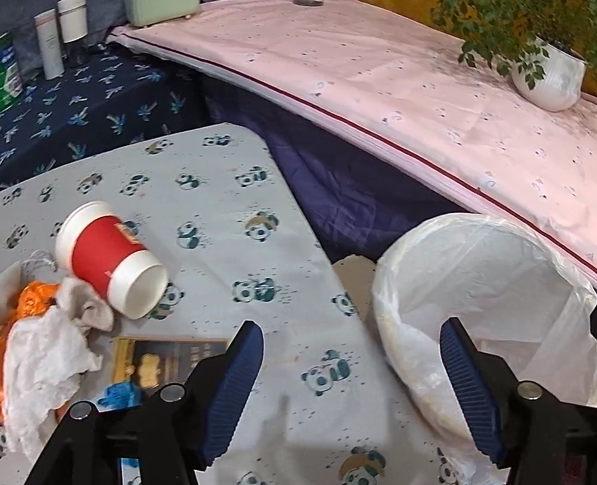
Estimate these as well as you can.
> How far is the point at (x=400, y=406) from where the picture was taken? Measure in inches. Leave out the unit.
8.5
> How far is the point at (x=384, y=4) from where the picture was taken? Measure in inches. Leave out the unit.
35.2
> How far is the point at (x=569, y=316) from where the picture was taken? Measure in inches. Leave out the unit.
11.0
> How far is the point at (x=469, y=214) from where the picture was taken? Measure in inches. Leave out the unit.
12.8
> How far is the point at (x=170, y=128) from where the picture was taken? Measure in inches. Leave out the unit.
29.0
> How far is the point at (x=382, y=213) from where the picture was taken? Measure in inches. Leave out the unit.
26.8
